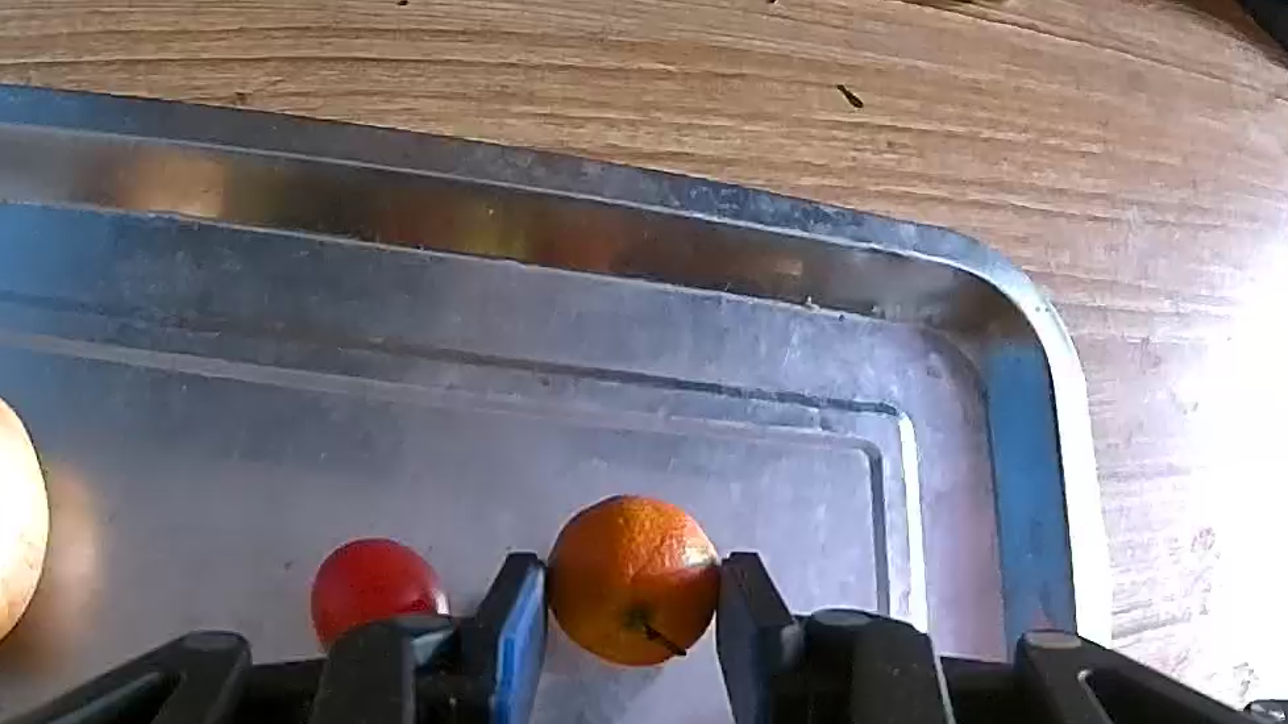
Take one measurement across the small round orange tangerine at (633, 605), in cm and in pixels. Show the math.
True span ≈ 2.6 cm
Edge pixels: (633, 495), (633, 666)
Span in pixels = 666 - 495 = 171 px
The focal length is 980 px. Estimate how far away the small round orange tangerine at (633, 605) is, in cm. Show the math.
Depth = focal length × true span / span in pixels = 980 × 2.6 / 171 = 14.9 cm
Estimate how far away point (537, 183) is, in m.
0.202
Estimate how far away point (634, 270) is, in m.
0.212
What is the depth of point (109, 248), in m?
0.183
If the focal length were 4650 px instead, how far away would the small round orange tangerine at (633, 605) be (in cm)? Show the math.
Depth = focal length × true span / span in pixels = 4650 × 2.6 / 171 = 70.7 cm
